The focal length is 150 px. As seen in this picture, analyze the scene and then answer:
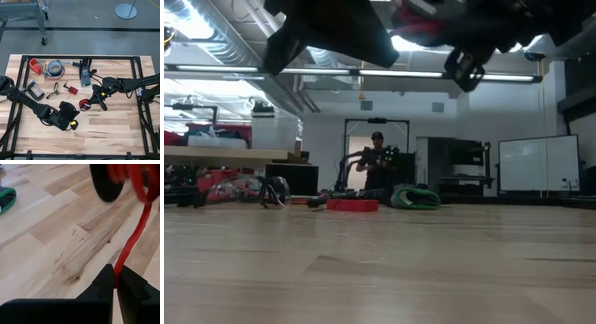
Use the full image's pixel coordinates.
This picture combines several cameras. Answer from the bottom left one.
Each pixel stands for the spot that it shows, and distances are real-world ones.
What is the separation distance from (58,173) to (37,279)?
12.05 inches

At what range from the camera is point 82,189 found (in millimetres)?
389

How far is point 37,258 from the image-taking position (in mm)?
256

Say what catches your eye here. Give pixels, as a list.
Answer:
- red cord (132,244)
- spool (106,183)

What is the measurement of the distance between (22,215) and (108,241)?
0.18 m

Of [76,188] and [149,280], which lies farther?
[76,188]

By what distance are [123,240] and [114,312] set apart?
0.15 metres

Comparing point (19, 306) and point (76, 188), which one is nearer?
point (19, 306)

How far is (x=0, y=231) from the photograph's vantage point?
0.28 m

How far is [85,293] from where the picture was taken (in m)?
0.06

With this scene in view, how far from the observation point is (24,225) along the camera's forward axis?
29.1 centimetres

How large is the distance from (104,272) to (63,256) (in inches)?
7.37

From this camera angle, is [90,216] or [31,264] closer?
[31,264]

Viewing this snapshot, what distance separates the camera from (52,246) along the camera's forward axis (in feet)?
0.90

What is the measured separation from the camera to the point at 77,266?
25.9 centimetres

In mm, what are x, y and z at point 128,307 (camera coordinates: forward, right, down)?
(67, 23, 30)

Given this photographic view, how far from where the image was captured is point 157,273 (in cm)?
27.8

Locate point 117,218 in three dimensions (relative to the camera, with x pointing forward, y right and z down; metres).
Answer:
(0.349, 0.092, -0.062)
